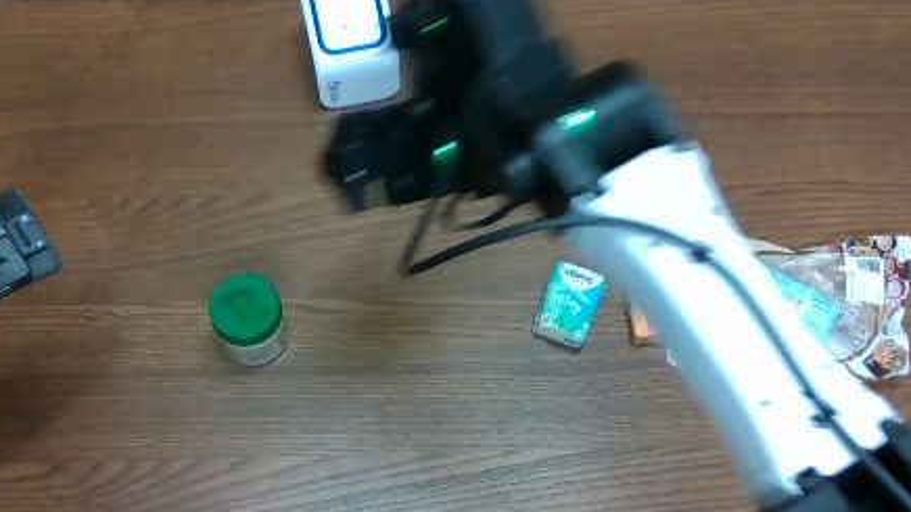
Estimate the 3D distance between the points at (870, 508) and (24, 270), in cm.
54.2
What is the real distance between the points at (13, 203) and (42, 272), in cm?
5.5
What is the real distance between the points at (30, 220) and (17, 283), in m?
0.05
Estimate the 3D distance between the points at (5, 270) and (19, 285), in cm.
1.6
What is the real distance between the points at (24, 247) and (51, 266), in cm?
2.3
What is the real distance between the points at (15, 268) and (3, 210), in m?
0.06
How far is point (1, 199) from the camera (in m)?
0.69
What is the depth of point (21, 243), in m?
0.68
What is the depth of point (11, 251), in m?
0.66
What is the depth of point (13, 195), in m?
0.69
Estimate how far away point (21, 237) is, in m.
0.68
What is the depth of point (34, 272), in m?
0.68
